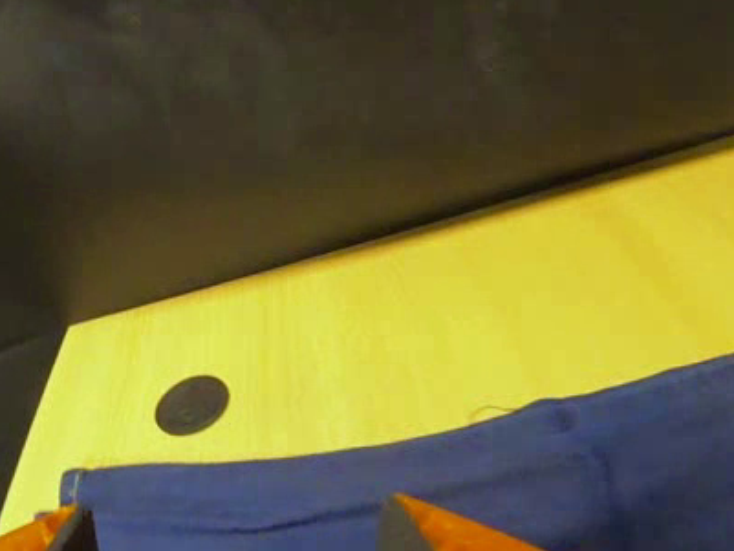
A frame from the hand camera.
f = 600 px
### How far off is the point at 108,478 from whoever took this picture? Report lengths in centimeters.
31.1 cm

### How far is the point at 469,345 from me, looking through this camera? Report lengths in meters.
0.362 m

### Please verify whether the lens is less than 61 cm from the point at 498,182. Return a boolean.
True

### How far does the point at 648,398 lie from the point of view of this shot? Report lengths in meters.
0.282 m

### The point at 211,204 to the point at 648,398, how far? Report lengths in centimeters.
31.5 cm

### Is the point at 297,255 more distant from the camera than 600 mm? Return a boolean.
False

